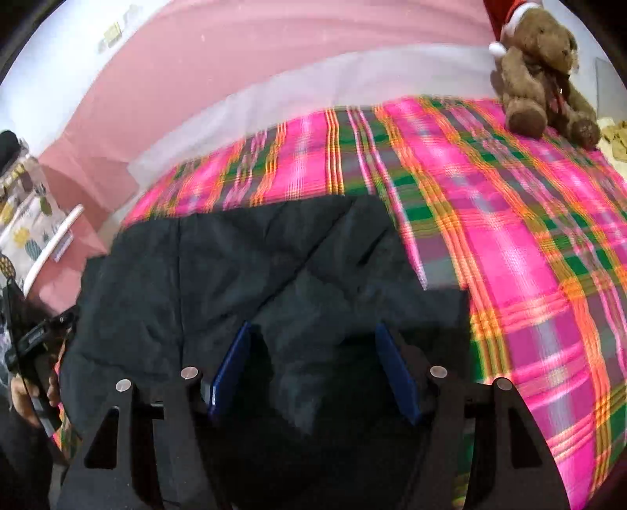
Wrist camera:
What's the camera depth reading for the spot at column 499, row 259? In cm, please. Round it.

20 centimetres

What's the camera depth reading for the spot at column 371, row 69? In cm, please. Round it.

49 centimetres

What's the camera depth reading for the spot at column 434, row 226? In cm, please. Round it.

25 centimetres

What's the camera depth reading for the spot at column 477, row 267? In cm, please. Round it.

20 centimetres

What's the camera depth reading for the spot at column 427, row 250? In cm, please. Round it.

24 centimetres

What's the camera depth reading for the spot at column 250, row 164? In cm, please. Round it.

53 centimetres

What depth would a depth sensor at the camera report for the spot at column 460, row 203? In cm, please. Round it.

26 centimetres

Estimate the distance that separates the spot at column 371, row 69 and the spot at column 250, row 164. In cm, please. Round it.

43 centimetres

